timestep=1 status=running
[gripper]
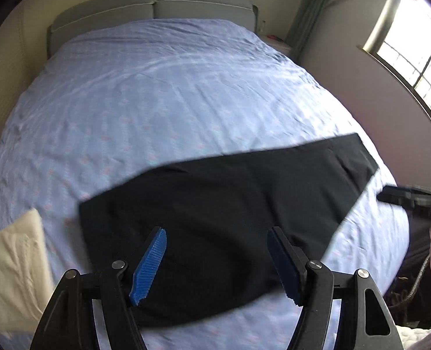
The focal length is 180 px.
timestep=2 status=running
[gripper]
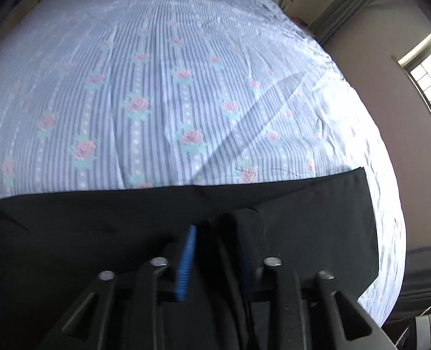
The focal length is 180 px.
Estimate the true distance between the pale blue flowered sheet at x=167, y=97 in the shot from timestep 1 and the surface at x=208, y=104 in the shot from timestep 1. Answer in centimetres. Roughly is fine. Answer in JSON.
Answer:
{"answer_cm": 11}
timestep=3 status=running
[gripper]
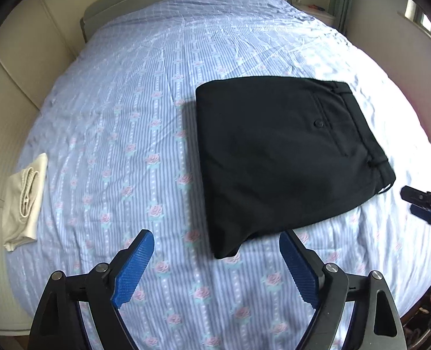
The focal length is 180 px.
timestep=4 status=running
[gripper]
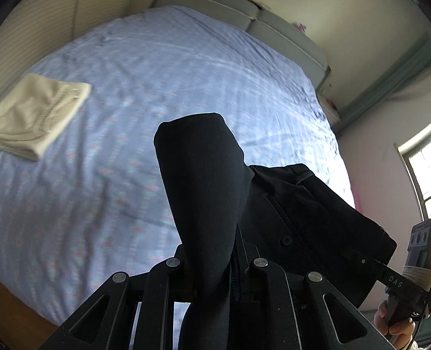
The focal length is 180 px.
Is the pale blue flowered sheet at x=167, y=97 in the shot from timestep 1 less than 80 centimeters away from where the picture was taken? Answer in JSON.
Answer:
{"answer": true}
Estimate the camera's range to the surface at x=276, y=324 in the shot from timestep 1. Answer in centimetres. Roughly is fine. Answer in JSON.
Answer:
{"answer_cm": 20}
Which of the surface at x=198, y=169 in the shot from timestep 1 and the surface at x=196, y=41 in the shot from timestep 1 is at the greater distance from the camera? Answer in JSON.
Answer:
{"answer": "surface at x=196, y=41 in the shot from timestep 1"}
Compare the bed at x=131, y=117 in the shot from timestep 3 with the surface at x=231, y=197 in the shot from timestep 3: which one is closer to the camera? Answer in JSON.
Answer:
{"answer": "surface at x=231, y=197 in the shot from timestep 3"}
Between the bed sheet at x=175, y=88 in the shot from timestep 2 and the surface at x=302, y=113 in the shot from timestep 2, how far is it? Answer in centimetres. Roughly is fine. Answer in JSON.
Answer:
{"answer_cm": 20}
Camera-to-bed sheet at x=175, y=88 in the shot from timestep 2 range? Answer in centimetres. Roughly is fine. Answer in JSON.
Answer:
{"answer_cm": 18}
